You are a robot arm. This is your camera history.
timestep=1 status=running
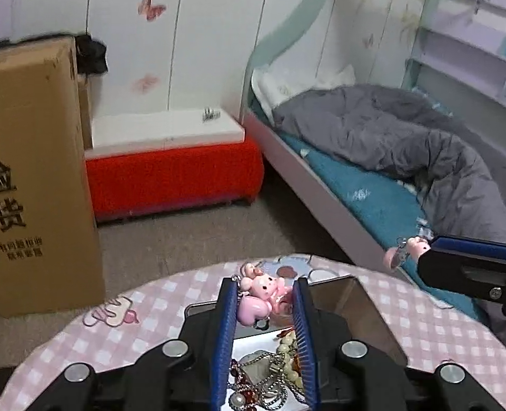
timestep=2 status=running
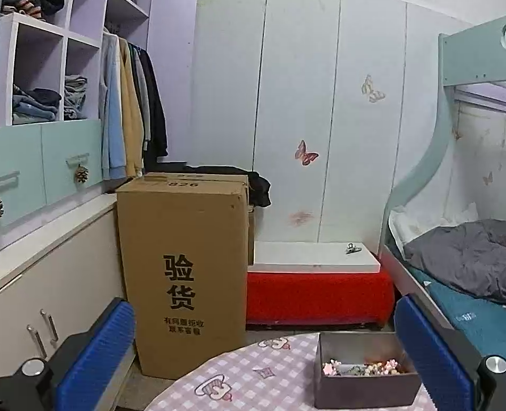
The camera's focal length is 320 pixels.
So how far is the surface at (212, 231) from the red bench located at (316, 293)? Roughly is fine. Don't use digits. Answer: seventy-one centimetres
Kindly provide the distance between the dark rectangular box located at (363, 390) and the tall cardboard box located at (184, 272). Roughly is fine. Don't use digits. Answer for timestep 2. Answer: eighty-four centimetres
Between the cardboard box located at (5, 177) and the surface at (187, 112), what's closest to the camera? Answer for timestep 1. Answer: the cardboard box located at (5, 177)
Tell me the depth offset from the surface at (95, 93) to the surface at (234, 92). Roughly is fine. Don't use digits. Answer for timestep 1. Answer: twenty-nine centimetres
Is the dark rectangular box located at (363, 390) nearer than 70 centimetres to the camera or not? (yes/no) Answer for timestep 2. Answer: yes
